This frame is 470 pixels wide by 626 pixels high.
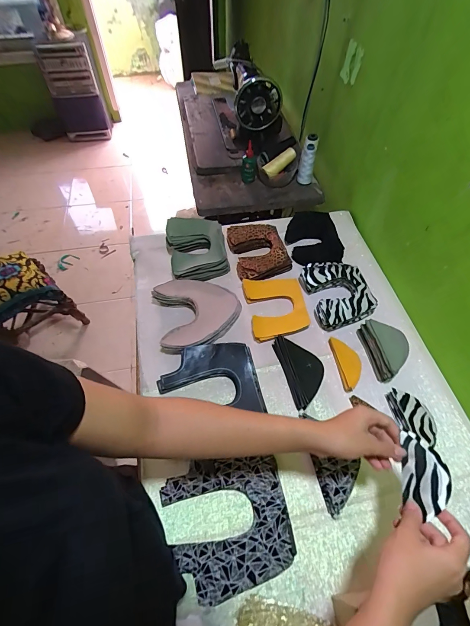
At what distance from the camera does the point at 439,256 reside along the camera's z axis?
0.61 metres

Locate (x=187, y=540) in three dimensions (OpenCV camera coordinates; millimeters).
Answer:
(-73, 348, 485)

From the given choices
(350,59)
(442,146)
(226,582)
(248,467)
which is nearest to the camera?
(226,582)

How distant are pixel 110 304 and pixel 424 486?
157.0 centimetres

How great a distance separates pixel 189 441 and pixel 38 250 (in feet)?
6.68

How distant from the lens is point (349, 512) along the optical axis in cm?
50.3

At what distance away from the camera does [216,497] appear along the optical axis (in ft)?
1.70

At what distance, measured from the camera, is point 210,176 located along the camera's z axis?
3.304 ft

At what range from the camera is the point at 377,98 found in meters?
0.75

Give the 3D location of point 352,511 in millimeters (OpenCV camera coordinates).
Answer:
(187, 315, 504)

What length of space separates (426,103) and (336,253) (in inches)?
13.15

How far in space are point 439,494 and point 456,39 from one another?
69.7cm

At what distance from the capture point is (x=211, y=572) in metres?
0.45

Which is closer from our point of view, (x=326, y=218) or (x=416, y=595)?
(x=416, y=595)

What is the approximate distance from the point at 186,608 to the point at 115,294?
4.894 ft

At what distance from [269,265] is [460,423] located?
1.627ft

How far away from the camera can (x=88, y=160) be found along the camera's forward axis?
2401mm

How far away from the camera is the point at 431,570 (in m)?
0.31

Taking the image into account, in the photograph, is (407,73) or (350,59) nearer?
(407,73)

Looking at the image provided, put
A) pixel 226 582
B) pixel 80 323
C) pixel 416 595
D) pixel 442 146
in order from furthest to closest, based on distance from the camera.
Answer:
pixel 80 323 > pixel 442 146 > pixel 226 582 > pixel 416 595

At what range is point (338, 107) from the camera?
0.94 metres

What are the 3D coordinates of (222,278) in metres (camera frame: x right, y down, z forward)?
(-0.033, -0.089, 0.810)

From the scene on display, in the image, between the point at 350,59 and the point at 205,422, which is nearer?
the point at 205,422
